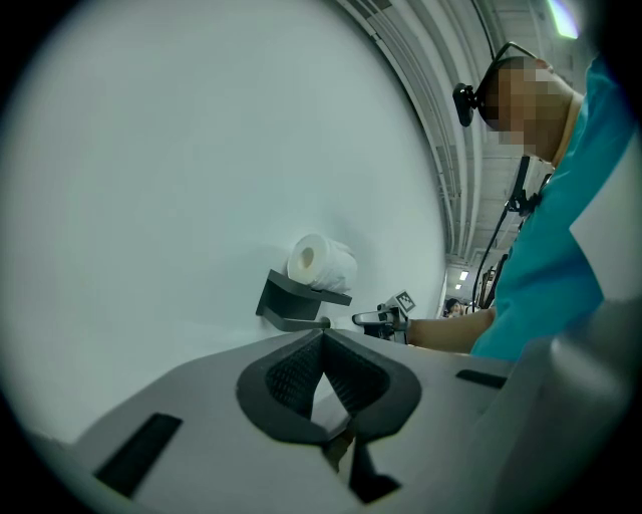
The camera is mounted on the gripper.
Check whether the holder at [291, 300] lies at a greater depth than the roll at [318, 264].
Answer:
yep
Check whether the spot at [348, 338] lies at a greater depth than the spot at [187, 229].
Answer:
nope
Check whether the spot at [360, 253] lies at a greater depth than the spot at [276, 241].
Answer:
yep
